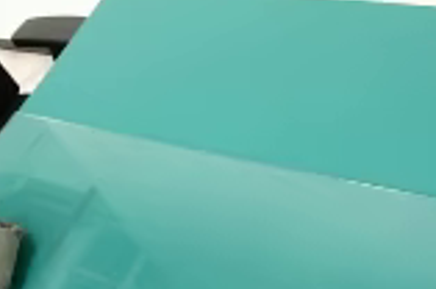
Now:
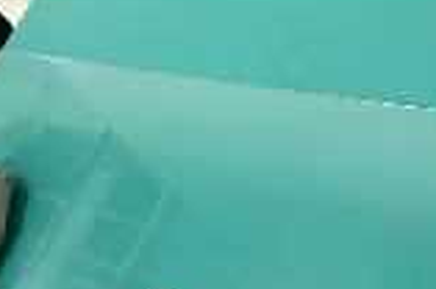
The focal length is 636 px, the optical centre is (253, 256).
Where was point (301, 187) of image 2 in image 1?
[297, 259]
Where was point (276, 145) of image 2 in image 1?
[275, 219]
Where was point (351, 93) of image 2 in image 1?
[346, 177]
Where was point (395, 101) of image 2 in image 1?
[386, 187]
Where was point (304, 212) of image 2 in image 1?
[299, 282]
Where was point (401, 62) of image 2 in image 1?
[392, 153]
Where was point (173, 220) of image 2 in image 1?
[175, 283]
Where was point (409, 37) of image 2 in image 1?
[400, 131]
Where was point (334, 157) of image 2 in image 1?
[329, 233]
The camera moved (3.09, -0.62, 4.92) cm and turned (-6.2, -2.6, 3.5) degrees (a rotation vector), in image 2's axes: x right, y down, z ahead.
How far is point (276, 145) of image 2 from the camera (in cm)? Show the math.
In image 1: (275, 219)
Lens distortion: small
With the camera's turn undone = (275, 219) rotated by (6.2, 2.6, -3.5) degrees = (300, 147)
Disparity in x = 300 - 276 = 24 px
Pixels from centre = 300 - 253 = 47 px
Depth = (focal length * move right - pixels from centre * move ahead) / disparity = (636 * 3.09 - 47 * 4.92) / 24 = (1965.24 - 231.24) / 24 = 1734 / 24 = 72.2 cm
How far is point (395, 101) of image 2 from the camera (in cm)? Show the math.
In image 1: (386, 187)
Lens distortion: small
With the camera's turn undone = (386, 187) rotated by (6.2, 2.6, -3.5) degrees = (412, 106)
Disparity in x = 412 - 395 = 17 px
Pixels from centre = 412 - 253 = 159 px
Depth = (focal length * move right - pixels from centre * move ahead) / disparity = (636 * 3.09 - 159 * 4.92) / 17 = (1965.24 - 782.28) / 17 = 1182.96 / 17 = 69.6 cm
